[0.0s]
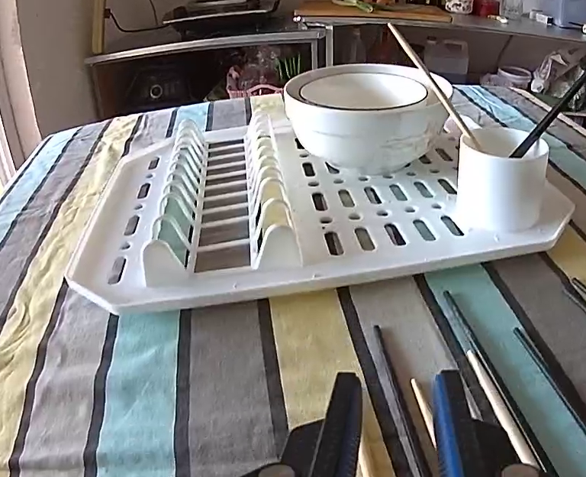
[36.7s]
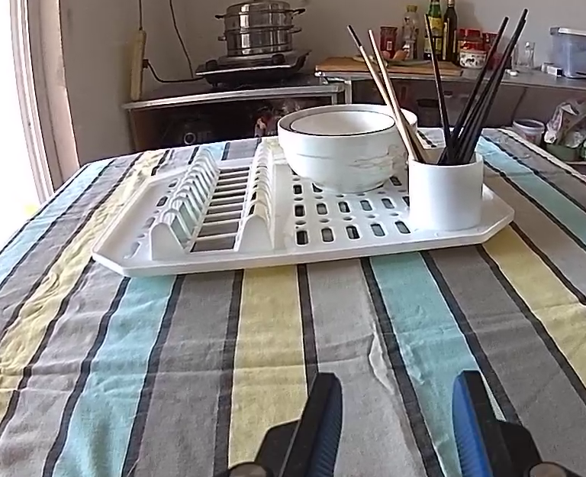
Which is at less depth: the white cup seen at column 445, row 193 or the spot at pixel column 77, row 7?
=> The white cup seen at column 445, row 193
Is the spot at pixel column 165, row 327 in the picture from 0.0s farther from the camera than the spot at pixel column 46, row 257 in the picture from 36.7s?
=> No
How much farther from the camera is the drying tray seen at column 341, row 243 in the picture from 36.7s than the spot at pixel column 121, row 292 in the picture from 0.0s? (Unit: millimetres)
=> 102 mm
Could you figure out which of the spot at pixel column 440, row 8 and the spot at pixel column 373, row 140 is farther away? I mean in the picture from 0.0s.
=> The spot at pixel column 440, row 8
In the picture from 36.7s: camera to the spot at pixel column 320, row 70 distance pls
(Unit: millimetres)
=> 1344 mm
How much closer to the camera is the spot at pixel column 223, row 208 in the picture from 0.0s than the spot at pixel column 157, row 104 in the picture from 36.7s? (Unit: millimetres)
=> 1047 mm
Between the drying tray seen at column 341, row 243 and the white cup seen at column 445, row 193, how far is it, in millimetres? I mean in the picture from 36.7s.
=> 98 mm
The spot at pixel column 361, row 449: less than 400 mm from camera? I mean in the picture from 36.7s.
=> Yes
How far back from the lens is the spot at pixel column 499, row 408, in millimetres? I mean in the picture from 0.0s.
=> 207 mm
